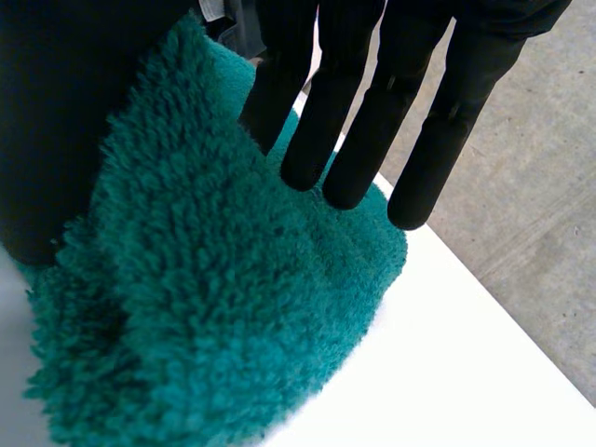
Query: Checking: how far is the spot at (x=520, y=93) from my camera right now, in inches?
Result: 23.2 in.
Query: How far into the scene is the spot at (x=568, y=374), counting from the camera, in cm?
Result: 49.5 cm.
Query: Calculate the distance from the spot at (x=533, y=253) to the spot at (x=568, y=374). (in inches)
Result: 6.6 in.
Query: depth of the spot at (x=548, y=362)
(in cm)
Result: 48.5 cm.
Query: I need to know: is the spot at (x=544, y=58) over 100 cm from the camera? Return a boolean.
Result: False
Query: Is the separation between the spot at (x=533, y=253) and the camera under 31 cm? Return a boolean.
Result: False
